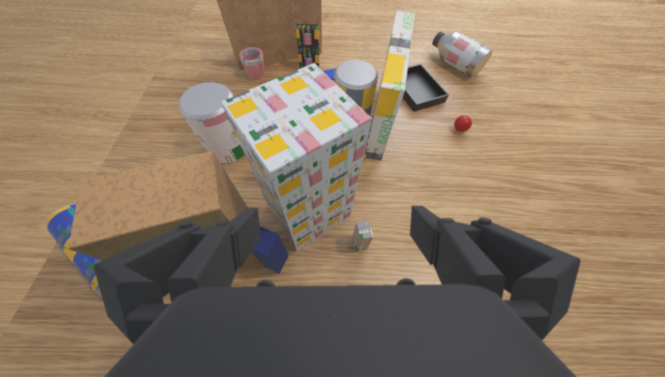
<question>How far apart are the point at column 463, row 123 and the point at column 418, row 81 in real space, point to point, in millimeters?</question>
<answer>154 millimetres.</answer>
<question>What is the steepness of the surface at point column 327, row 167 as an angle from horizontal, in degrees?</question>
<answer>90 deg.</answer>
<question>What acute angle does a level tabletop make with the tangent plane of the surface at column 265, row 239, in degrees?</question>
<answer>0 deg.</answer>
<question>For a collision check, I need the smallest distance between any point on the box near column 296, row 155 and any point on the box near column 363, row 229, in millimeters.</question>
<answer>27 millimetres.</answer>
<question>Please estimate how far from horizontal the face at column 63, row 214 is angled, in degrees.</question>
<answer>10 deg.</answer>
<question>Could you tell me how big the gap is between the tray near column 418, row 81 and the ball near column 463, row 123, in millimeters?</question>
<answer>56 millimetres.</answer>
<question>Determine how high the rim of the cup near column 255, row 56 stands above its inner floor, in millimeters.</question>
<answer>41 millimetres.</answer>
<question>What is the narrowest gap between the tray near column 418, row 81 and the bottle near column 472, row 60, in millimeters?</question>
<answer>58 millimetres.</answer>
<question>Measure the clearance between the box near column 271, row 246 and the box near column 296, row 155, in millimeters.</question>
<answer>12 millimetres.</answer>
